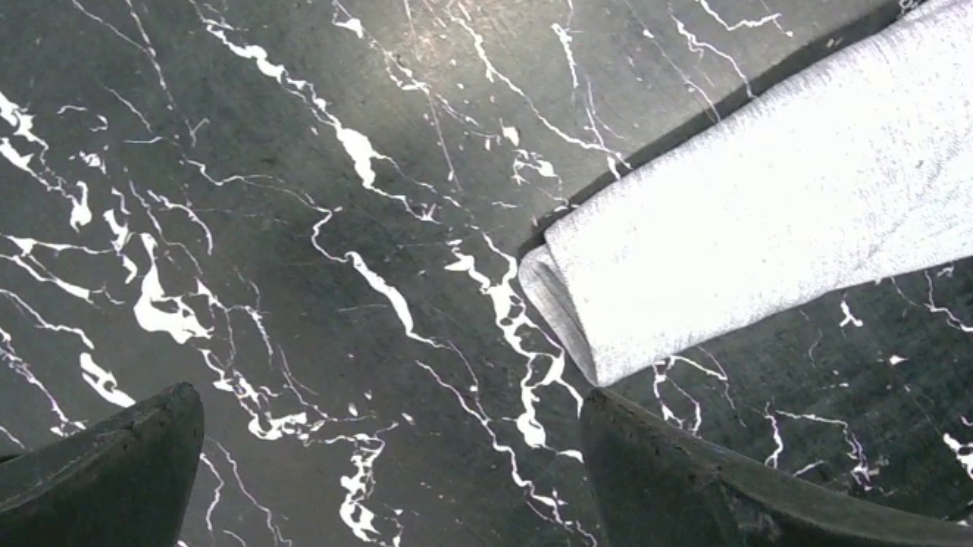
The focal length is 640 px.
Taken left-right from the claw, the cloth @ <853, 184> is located 18 cm to the right.
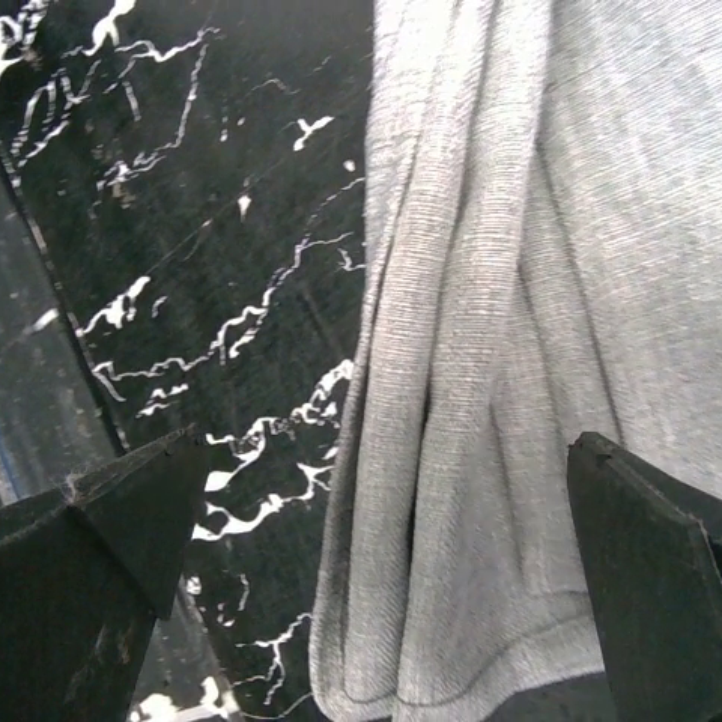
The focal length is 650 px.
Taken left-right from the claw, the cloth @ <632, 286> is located 6 cm to the right.
